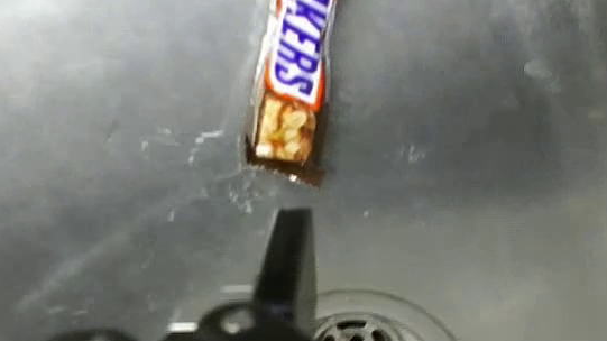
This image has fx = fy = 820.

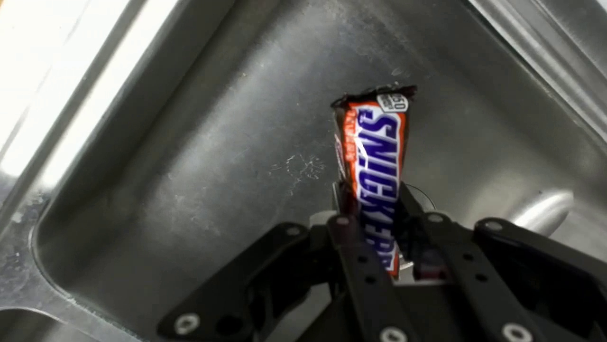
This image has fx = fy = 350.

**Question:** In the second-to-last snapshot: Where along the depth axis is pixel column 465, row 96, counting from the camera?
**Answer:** Depth: 0.347 meters.

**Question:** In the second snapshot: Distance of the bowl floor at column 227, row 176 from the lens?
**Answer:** Maybe 0.384 meters.

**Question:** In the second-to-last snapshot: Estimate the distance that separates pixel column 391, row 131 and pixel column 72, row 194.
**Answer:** Estimated: 0.142 meters.

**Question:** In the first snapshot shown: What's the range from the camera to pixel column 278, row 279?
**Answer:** The depth is 0.129 meters.

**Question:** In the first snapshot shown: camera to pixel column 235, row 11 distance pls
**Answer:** 0.341 meters from the camera.

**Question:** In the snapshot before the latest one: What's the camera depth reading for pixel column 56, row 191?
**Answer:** Around 0.370 meters.

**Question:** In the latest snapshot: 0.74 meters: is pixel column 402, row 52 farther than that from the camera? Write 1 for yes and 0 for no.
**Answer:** 0

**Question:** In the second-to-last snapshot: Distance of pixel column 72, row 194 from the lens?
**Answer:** Approximately 0.371 meters.

